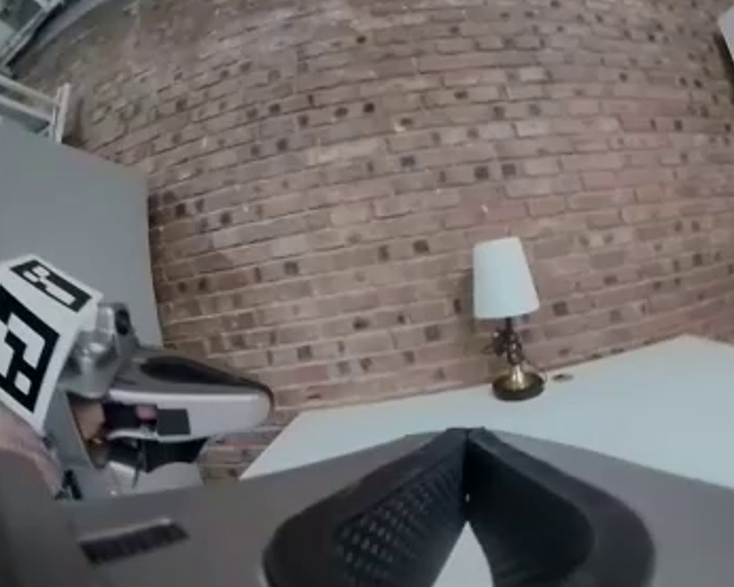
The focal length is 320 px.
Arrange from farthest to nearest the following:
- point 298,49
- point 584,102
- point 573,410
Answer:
point 298,49 > point 584,102 > point 573,410

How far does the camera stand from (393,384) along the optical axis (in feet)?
2.892

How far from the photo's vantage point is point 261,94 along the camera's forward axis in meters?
0.901

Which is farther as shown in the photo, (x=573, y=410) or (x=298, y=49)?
(x=298, y=49)

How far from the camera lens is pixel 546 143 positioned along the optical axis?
742mm

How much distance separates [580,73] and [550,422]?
3.298ft

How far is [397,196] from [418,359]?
0.448 metres

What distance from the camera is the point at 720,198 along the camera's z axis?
61.3 cm

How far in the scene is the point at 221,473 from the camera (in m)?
1.026

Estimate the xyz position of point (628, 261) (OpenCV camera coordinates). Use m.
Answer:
(0.750, -0.086, 0.715)

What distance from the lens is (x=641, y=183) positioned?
0.684 meters

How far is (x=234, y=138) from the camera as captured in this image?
926mm

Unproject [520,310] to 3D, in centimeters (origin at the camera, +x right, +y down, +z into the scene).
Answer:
(32.6, 4.1, 63.1)

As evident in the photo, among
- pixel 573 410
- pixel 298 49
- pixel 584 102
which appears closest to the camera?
pixel 573 410

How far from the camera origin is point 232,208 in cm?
93.9

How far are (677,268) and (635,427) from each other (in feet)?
2.111

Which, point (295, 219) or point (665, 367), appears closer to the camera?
point (665, 367)

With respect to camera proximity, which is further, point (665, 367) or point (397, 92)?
point (397, 92)

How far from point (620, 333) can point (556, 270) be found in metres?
0.290

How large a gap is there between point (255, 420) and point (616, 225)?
3.183 ft

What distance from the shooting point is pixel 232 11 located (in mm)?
913

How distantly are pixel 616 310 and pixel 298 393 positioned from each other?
961mm

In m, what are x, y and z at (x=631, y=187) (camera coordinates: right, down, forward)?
(0.763, -0.317, 0.694)
